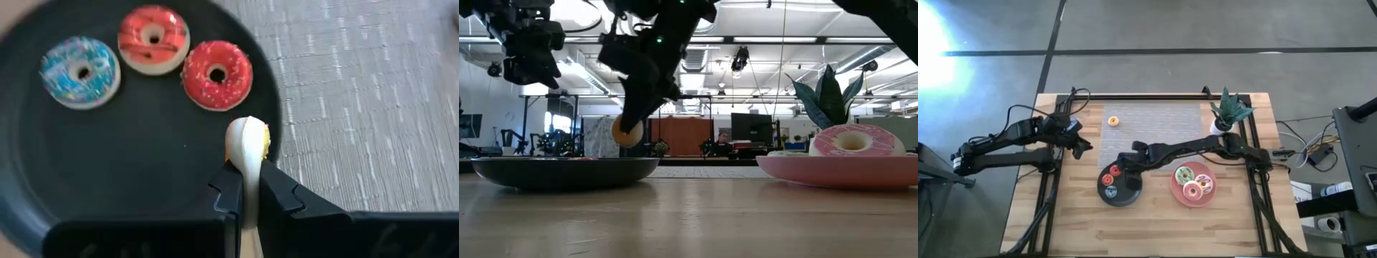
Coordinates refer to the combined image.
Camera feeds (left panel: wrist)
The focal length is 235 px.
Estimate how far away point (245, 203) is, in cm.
8.4
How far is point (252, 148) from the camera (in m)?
0.092
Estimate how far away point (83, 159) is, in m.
0.163
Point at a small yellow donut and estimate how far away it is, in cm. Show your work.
Location: (247, 145)
Edge pixels: (248, 116), (248, 227)
Span in pixels = 227 − 116 = 111 px
Physical span ≈ 4.4 cm
Depth = focal length × physical span / span in pixels = 235 × 4.4 / 111 = 9.3 cm
